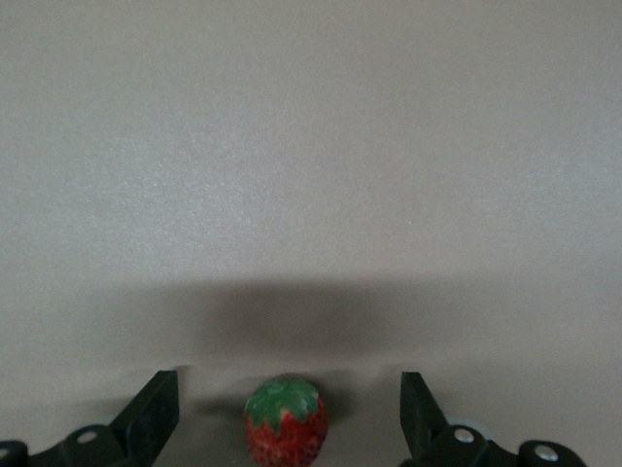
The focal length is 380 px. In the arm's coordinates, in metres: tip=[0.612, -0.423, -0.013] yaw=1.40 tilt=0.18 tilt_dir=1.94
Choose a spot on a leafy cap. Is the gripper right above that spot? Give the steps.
Leafy cap: pixel (282, 398)
Where the gripper would land: (290, 380)
Gap right in the image ≈ -0.004 m
Gap up in the image ≈ 0.001 m
Image right, in the arm's axes = (cos(yaw), sin(yaw)) = (cos(1.40), sin(1.40)) = (0.170, 0.985)
Image up, in the arm's axes = (-sin(yaw), cos(yaw)) = (-0.985, 0.170)
Move = gap right × image right + gap up × image up = -0.004 × (0.170, 0.985) + 0.001 × (-0.985, 0.170) = (-0.002, -0.004) m
New position = tip + move = (0.612, -0.423) + (-0.002, -0.004) = (0.610, -0.427) m
Length of the move = √((-0.002)² + (-0.004)²) = 0.004 m
Lined up (within 0.02 m)? 0.004 < 0.02, so yes
